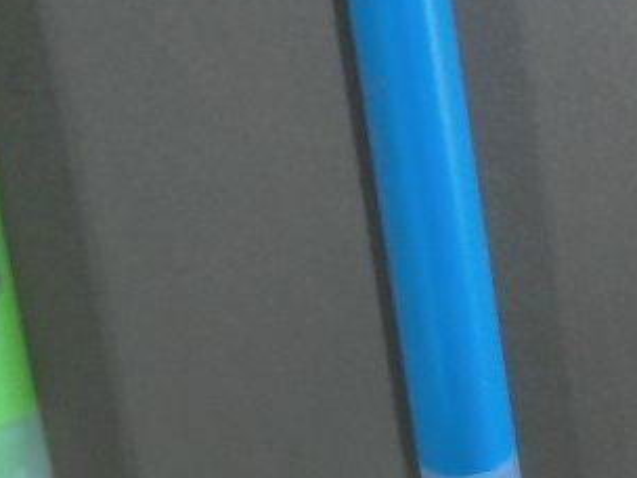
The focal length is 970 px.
- how far between pixel 172,196 and pixel 635,340
[A] 1 inch
[B] 7 inches
[C] 3 inches
- [C]
- Quick one: depth of pixel 459,9?
[A] 6 inches
[B] 3 inches
- [A]
- How far does the camera sit from pixel 610,305?
[A] 11 inches
[B] 6 inches
- [B]
- How far is pixel 126,70 from me, looking through this camera?
[A] 3 inches
[B] 6 inches
- [B]
- How far does pixel 147,97 lie from the point of view of this shot?
[A] 6 inches
[B] 3 inches
- [A]
- Looking at this photo, what's the depth of pixel 172,196?
[A] 6 inches
[B] 9 inches
[C] 12 inches
[D] 4 inches
- [A]
